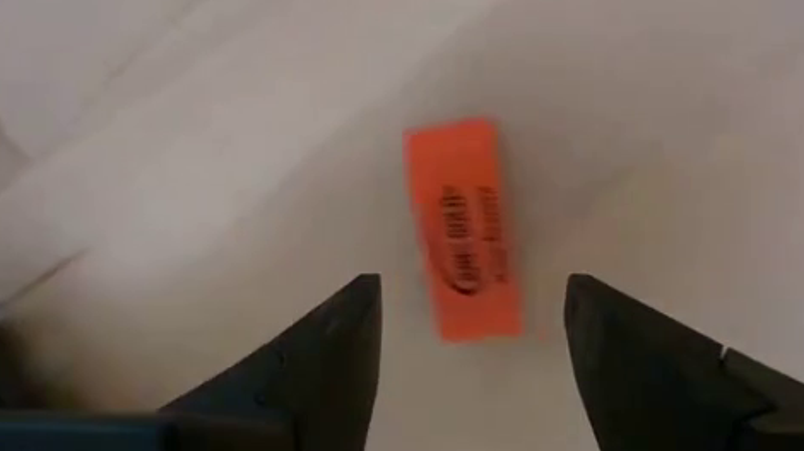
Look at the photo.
Prompt: How much is the width of the orange eraser at 457,193?
A. 0.2 centimeters
B. 1.9 centimeters
C. 0.9 centimeters
D. 0.5 centimeters
Response: B. 1.9 centimeters

Prompt: Work out how far the orange eraser at 457,193 is from the camera's viewpoint.
A. 21.4 centimeters
B. 38.0 centimeters
C. 6.8 centimeters
D. 12.1 centimeters
Response: D. 12.1 centimeters

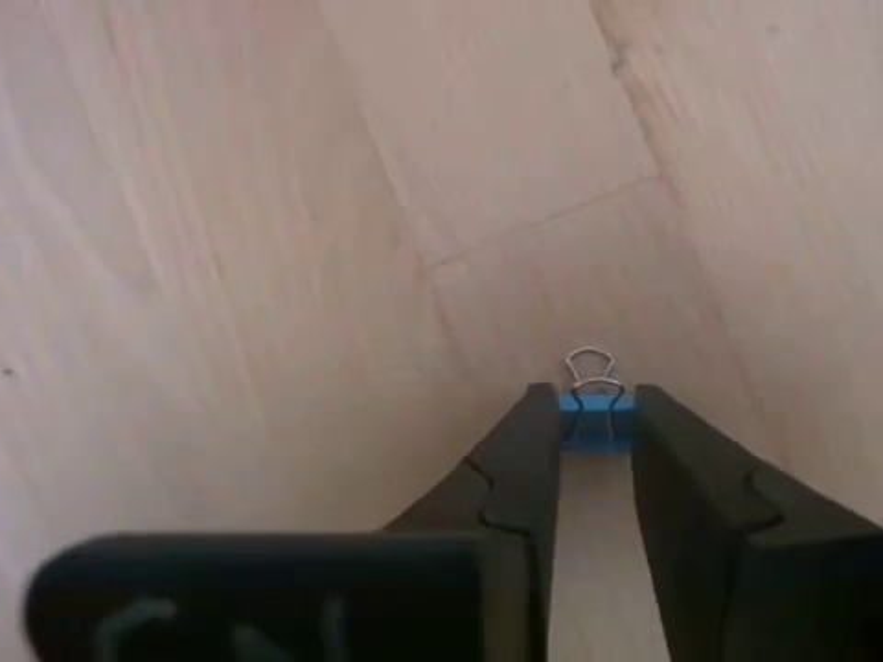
Prompt: How much is the width of the small blue binder clip at 596,407?
Response: 1.3 centimeters

Prompt: Work out how far the small blue binder clip at 596,407 is from the camera's viewpoint.
A. 10.2 centimeters
B. 14.8 centimeters
Response: A. 10.2 centimeters

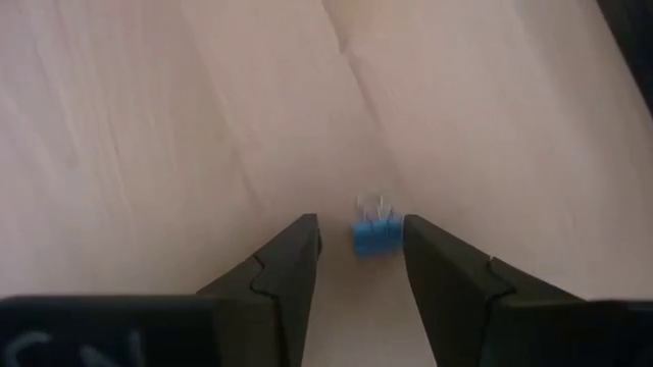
Prompt: Work out how far the small blue binder clip at 378,228 is from the camera's viewpoint.
A. 21.7 centimeters
B. 9.9 centimeters
Response: B. 9.9 centimeters

